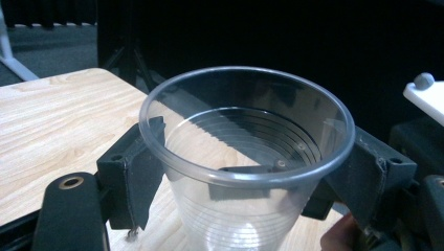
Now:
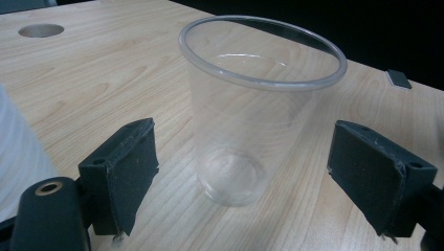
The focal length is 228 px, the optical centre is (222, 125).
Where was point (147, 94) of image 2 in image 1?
hidden
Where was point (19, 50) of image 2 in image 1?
out of view
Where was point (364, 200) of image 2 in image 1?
on the gripper
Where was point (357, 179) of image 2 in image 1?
on the gripper
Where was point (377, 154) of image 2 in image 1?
on the gripper
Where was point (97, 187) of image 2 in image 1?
on the gripper
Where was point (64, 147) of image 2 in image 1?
out of view
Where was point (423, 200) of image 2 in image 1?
on the gripper
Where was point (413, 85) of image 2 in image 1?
hidden
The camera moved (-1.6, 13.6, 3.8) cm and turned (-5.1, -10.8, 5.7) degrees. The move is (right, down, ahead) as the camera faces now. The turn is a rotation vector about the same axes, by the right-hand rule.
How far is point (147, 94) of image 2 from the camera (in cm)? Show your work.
Same point in image 1: hidden, so can't triangulate
Depth: about 21.7 cm
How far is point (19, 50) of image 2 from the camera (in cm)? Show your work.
Same point in image 1: out of view, so can't triangulate
Depth: about 25.3 cm
